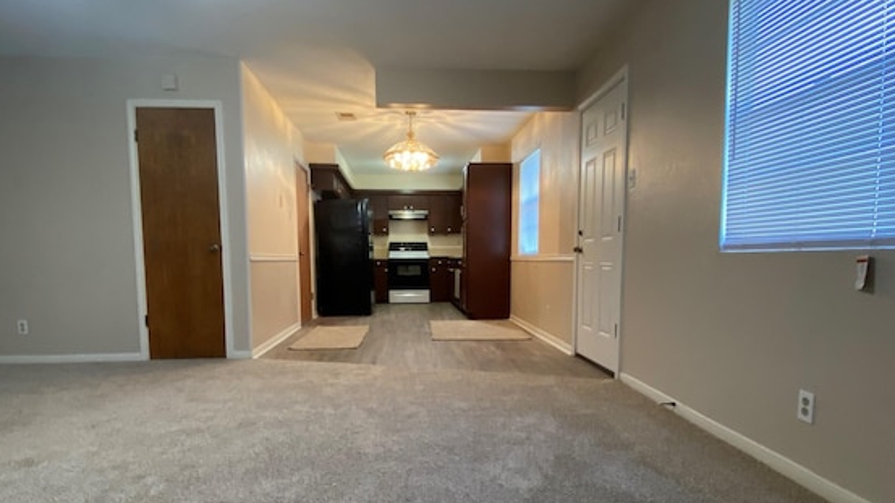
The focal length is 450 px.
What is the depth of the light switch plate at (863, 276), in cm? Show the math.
Edges: (864, 256), (863, 291)
Physical size ≈ 10.7 cm
Size in the image = √((864 − 863)² + (291 − 256)²) = 35 px
Depth = focal length × physical size ÷ size in the image = 450 × 10.7 ÷ 35 = 137.6 cm
